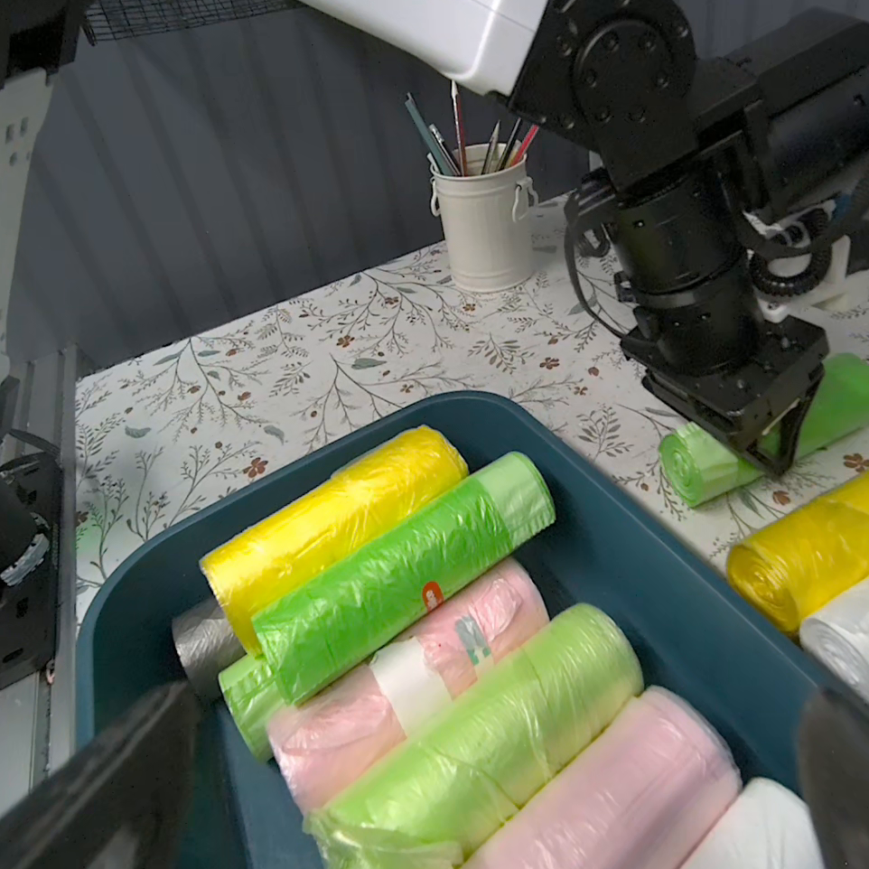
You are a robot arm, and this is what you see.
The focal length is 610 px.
> In 3D, how far are the fingertips from the dark teal storage box at (597,520)? Answer in millimeters. Number only.
228
